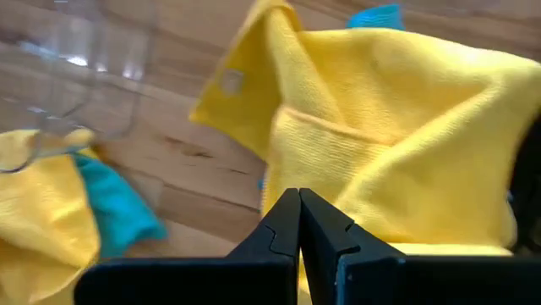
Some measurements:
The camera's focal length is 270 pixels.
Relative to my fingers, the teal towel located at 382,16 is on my right.
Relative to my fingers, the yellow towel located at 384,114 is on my right.
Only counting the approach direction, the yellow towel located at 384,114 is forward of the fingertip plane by 9.8 cm.
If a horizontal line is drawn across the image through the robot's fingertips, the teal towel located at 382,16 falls above it.
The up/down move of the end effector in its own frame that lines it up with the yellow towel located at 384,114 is 1.2 cm up.
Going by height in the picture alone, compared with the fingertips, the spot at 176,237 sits lower.
